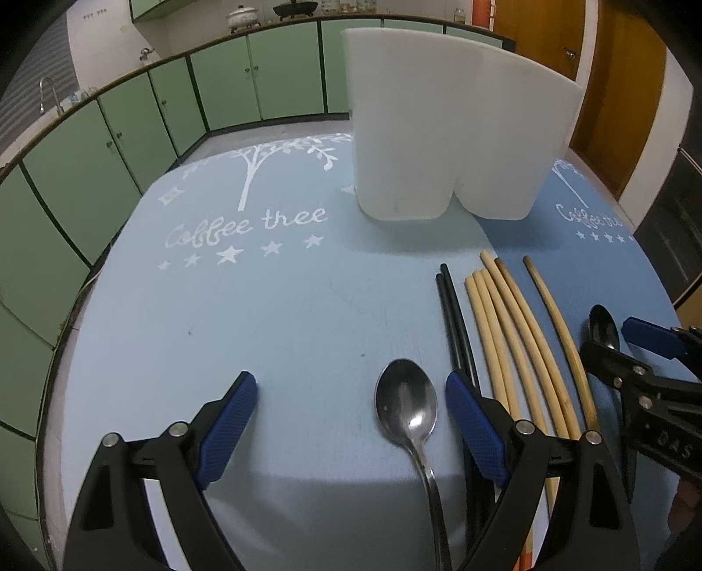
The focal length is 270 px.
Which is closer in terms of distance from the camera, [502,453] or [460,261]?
[502,453]

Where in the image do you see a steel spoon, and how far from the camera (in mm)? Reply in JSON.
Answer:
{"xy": [410, 409], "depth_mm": 102}

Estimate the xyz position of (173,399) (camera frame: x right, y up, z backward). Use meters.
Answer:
(-0.093, -0.053, -0.112)

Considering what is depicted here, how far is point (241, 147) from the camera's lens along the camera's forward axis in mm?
1397

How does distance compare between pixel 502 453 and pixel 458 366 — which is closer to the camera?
pixel 502 453

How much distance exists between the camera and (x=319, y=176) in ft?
0.678

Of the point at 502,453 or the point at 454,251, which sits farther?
the point at 454,251

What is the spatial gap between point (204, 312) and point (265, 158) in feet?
0.561

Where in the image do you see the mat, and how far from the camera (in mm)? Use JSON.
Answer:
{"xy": [263, 308], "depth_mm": 141}

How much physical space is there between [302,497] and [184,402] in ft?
0.246

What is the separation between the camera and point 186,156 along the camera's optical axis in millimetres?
1396

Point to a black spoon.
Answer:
[604, 327]

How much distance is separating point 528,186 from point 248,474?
23.9cm

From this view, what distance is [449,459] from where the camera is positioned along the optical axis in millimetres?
96

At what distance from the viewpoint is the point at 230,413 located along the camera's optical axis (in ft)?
0.283

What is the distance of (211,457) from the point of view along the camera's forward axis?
66mm

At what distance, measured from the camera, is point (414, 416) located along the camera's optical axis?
0.331ft

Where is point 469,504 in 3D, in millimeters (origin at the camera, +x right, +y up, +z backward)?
(50, -87, -81)

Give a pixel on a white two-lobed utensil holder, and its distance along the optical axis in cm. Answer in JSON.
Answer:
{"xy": [452, 132], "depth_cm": 11.9}

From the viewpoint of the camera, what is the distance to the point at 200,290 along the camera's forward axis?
0.148 m

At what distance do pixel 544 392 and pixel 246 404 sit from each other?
145 millimetres
